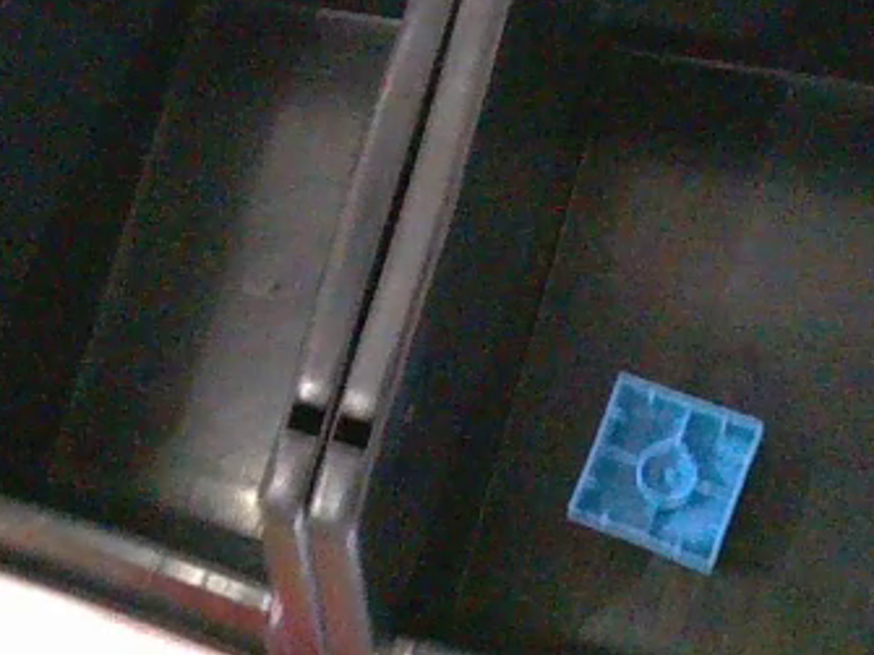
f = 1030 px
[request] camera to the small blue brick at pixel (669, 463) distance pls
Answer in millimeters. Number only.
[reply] 218
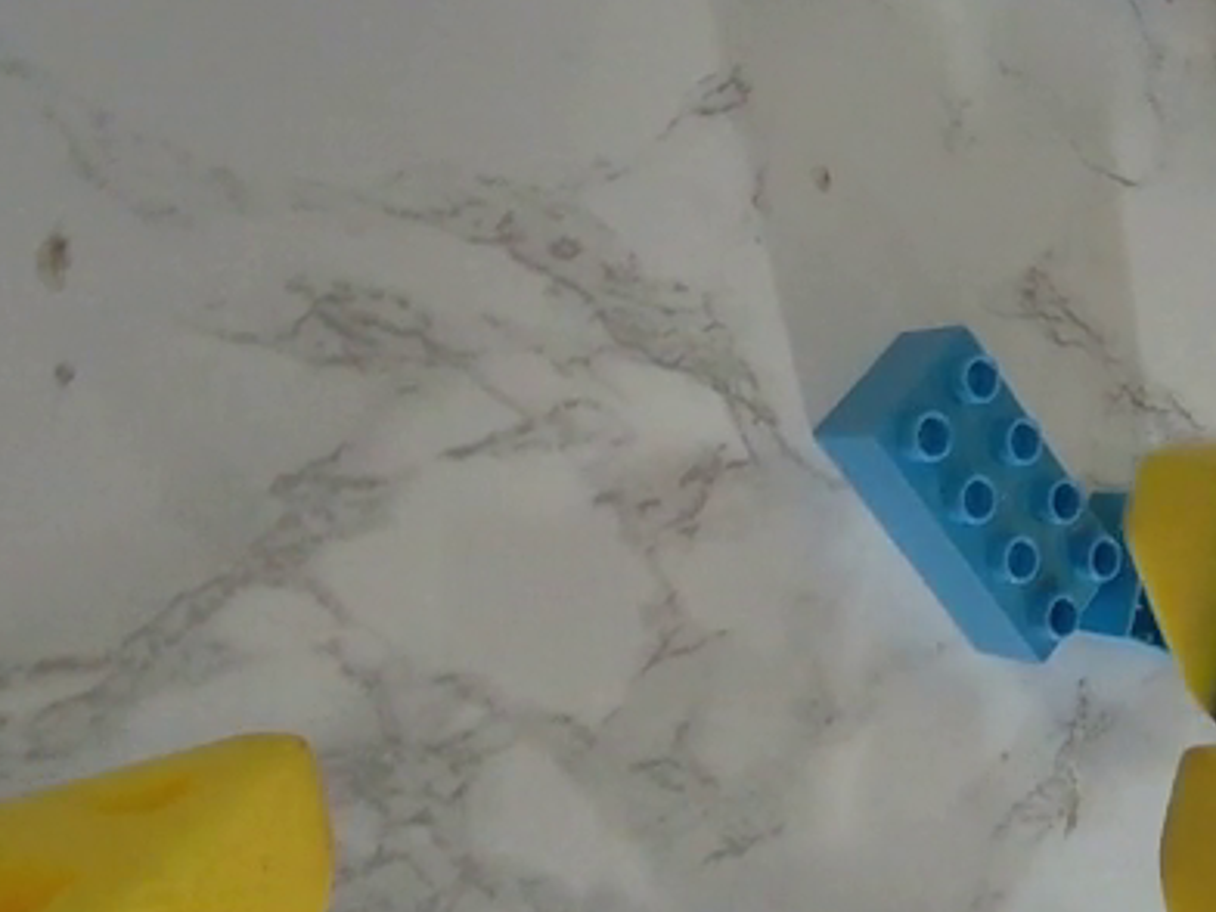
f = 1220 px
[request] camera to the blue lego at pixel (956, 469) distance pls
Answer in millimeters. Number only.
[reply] 230
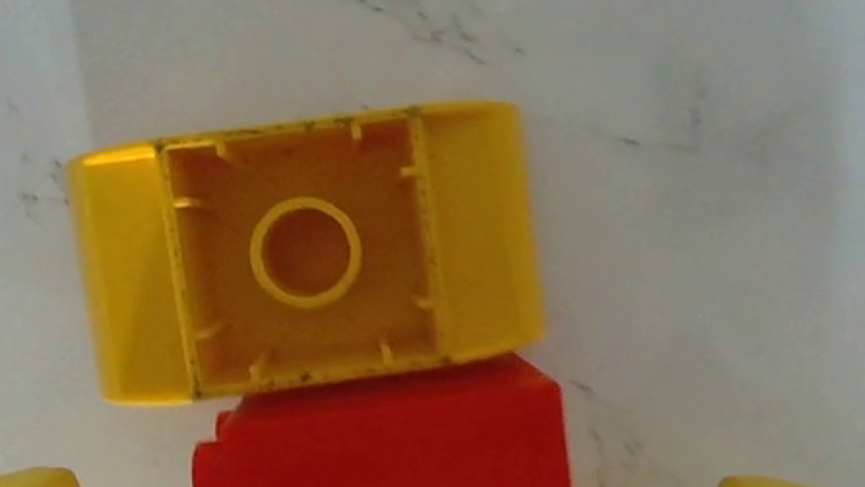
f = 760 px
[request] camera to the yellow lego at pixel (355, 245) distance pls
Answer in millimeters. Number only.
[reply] 93
